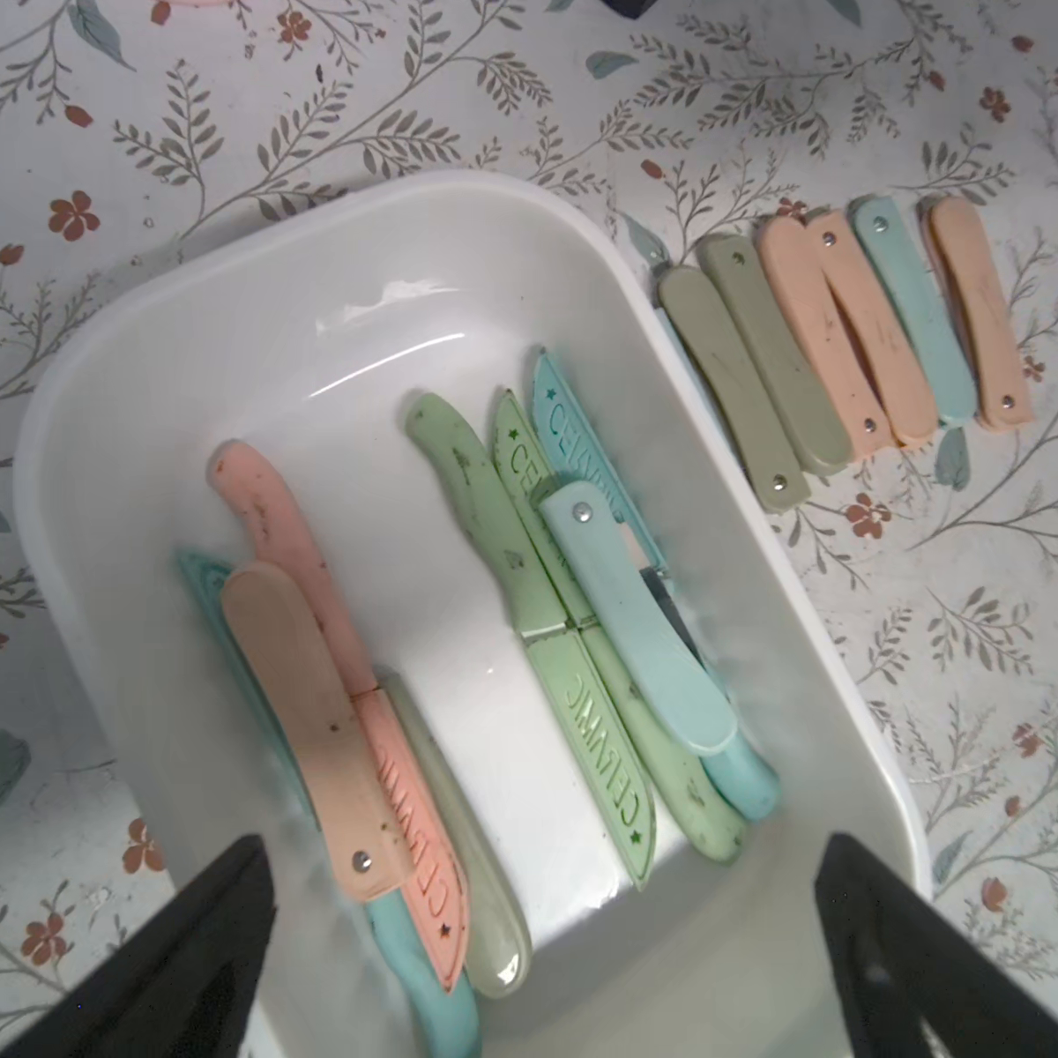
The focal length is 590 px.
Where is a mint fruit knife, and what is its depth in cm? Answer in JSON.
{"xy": [485, 512], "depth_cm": 20.5}
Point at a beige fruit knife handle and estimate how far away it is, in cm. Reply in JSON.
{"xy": [273, 626], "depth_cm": 18.2}
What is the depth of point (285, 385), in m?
0.201
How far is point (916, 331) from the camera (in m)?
0.250
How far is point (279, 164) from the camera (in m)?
0.224
